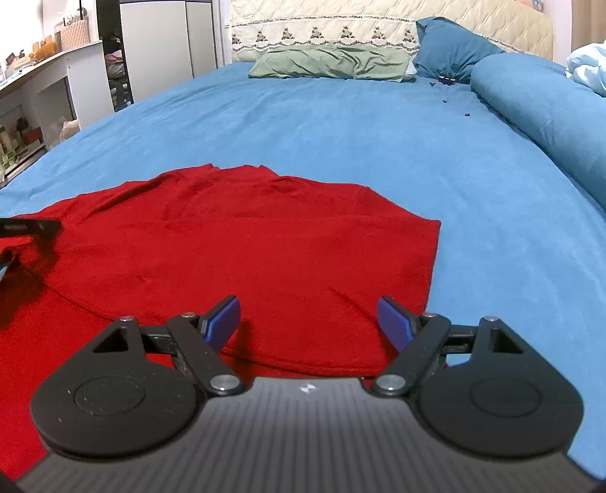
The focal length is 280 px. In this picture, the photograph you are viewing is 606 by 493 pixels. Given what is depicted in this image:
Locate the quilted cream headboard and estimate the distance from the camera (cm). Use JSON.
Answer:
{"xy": [322, 22], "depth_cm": 105.5}

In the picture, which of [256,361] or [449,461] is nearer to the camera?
[449,461]

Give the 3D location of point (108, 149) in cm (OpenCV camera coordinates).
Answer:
(-38.8, -17.7, 42.7)

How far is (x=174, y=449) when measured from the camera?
36mm

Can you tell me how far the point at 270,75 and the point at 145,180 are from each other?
834 mm

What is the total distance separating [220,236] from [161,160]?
239mm

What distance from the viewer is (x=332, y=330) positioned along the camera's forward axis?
6.29 inches

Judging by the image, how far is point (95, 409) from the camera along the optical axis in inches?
1.51

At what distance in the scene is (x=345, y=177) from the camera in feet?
1.116

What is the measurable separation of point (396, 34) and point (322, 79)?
0.544 meters

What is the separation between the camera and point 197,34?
3.818ft

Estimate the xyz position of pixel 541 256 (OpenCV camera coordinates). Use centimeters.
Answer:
(23.9, 1.7, 21.2)

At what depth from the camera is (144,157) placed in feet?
1.281

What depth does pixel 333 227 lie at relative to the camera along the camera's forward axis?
23.3cm

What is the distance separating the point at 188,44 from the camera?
3.739 ft

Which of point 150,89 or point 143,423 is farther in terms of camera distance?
point 150,89

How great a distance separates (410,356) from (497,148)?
19.90 inches

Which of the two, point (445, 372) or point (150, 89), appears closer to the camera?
point (445, 372)

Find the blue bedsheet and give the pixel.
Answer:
(341,125)
